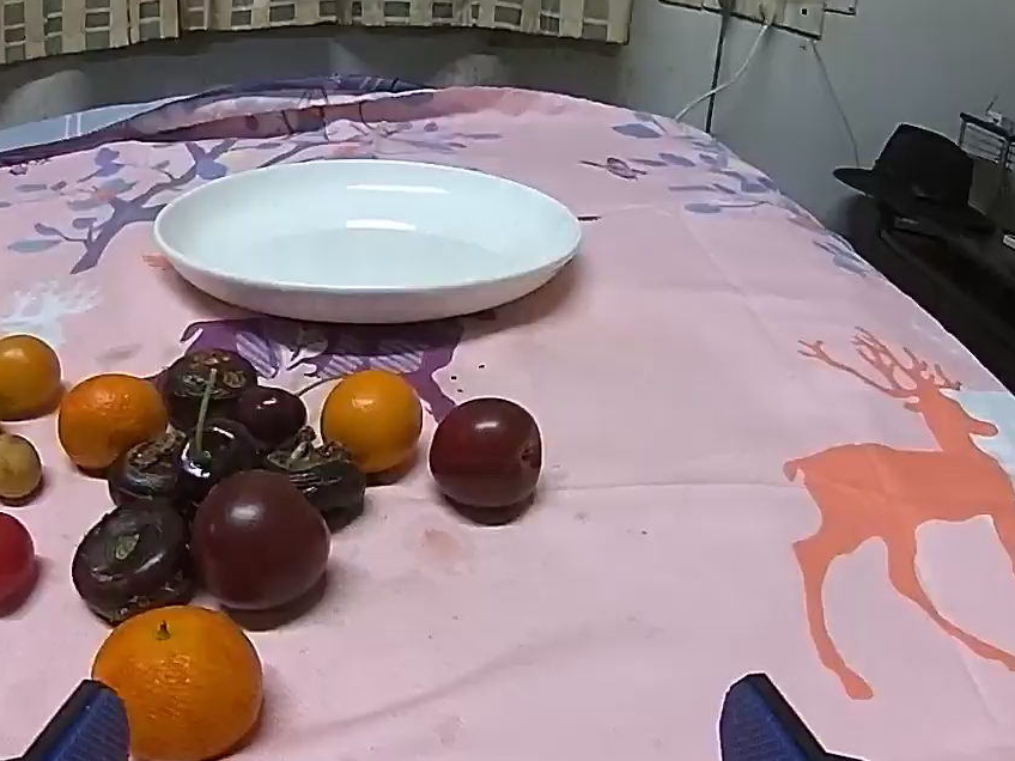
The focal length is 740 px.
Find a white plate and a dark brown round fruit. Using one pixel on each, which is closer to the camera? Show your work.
White plate: pixel (320, 237), depth ≈ 46.2 cm
Dark brown round fruit: pixel (260, 540), depth ≈ 20.2 cm
Depths: 20.2 < 46.2
Closer: dark brown round fruit
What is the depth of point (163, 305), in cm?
37.7
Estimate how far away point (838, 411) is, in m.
0.318
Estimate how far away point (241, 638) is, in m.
0.179
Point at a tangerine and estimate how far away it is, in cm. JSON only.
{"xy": [187, 675], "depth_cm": 16.3}
